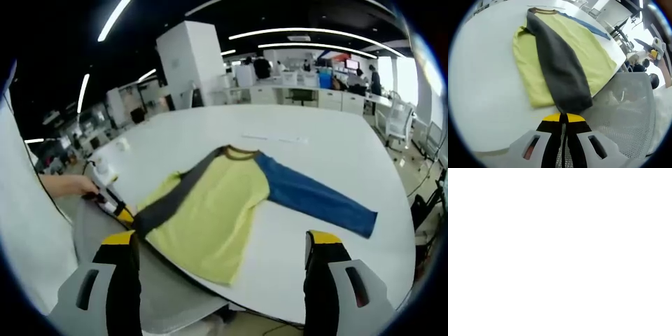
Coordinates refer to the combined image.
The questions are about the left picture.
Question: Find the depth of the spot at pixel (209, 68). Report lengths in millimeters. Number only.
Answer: 2711

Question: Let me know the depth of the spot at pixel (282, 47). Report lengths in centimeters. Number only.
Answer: 471.6

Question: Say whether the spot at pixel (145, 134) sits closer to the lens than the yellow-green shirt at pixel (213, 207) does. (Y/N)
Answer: N

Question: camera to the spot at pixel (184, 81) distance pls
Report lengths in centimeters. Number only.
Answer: 280.3

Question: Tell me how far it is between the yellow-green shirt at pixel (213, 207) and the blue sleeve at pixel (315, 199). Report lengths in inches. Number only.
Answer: 10.3

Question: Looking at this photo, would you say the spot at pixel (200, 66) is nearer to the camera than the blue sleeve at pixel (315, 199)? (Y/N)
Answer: N

